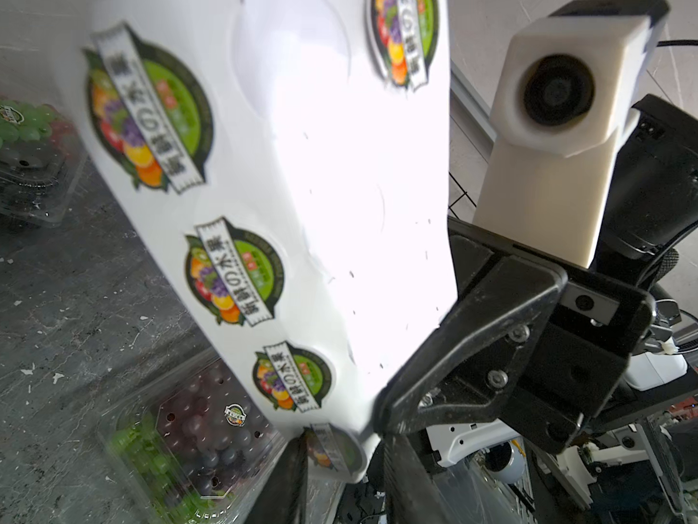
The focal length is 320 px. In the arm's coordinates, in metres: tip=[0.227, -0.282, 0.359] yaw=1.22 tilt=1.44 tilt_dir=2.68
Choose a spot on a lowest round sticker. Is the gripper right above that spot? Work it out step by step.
Lowest round sticker: pixel (329, 449)
Spot straight below the gripper: (346, 456)
Gap right in the image ≈ -0.006 m
Gap up in the image ≈ 0.000 m
Image right, in the arm's axes = (cos(yaw), sin(yaw)) = (cos(1.22), sin(1.22)) = (0.344, 0.939)
Image up, in the arm's axes = (-sin(yaw), cos(yaw)) = (-0.939, 0.344)
Move = gap right * image right + gap up * image up = -0.006 * (0.344, 0.939) + 0.000 * (-0.939, 0.344) = (-0.002, -0.006) m
New position = tip + move = (0.227, -0.282) + (-0.002, -0.006) = (0.225, -0.288) m
Length of the move = sqrt((-0.002)^2 + (-0.006)^2) = 0.006 m
Lined up (within 0.02 m)? 0.006 < 0.02, so yes
